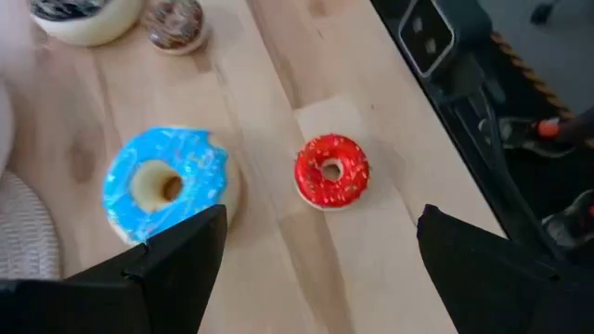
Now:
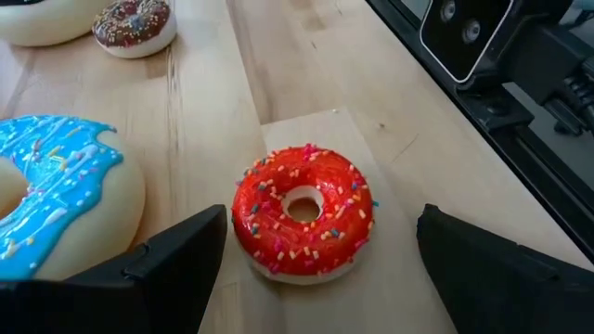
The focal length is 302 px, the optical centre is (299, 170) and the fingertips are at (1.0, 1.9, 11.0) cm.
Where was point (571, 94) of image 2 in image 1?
[480, 95]
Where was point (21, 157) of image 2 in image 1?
[171, 160]
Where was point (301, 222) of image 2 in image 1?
[333, 181]
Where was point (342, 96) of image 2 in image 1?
[346, 84]
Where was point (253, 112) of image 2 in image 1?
[286, 101]
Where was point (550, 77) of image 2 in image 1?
[471, 86]
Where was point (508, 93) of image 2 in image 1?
[452, 81]
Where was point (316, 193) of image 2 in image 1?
[338, 163]
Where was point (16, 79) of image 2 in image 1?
[94, 79]
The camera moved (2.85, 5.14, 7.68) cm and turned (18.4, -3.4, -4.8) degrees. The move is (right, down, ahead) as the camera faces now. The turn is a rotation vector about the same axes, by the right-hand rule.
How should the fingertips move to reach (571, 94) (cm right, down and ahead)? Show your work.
In image 1: (480, 95)
Lens distortion: small
With the camera's turn undone = (480, 95) rotated by (-18.4, 3.4, 4.8) degrees = (503, 209)
Parallax in y = 209 - 94 = 115 px
Pixels from centre = 209 - 170 = 39 px
Depth = (focal length * move down - pixels from centre * move ahead) / parallax = (302 * 5.14 - 39 * 7.68) / 115 = (1552.28 - 299.52) / 115 = 1252.76 / 115 = 10.9 cm
Right of the camera ~ 10.0 cm
Down from the camera ~ -2.8 cm
From the fingertips = (right, down, depth) - fingertips = (10.0, -2.8, 10.9) - (1.0, 1.9, 11.0) = (9.0, -4.7, -0.1) cm
Between the fingers? no
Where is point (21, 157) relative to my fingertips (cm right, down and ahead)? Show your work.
In image 1: (171, 160)
Lens distortion: small
With the camera's turn undone = (171, 160) rotated by (-18.4, 3.4, 4.8) degrees = (185, 248)
Parallax in x = 185 - 21 = 164 px
Pixels from centre = 185 - 299 = -114 px
Depth = (focal length * move right - pixels from centre * move ahead) / parallax = (302 * 2.85 - (-114) * 7.68) / 164 = (860.7 - (-875.52)) / 164 = 1736.22 / 164 = 10.6 cm
Right of the camera = (x - centre x) * depth / focal length = (21 - 299) * 10.6 / 302 = -9.8 cm
Down from the camera = (y - centre y) * depth / focal length = (157 - 170) * 10.6 / 302 = -0.5 cm
From the fingertips = (right, down, depth) - fingertips = (-9.8, -0.5, 10.6) - (1.0, 1.9, 11.0) = (-10.8, -2.4, -0.4) cm
Between the fingers? no
